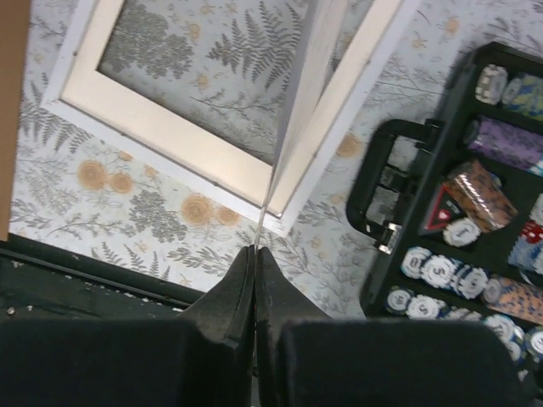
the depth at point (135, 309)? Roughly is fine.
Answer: 0.51 metres
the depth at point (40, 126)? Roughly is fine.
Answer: 0.46 metres
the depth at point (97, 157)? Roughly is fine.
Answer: 0.47 metres
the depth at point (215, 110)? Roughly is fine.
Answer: 0.45 metres
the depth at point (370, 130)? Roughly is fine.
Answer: 0.45 metres
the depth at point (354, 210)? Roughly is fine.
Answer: 0.45 metres
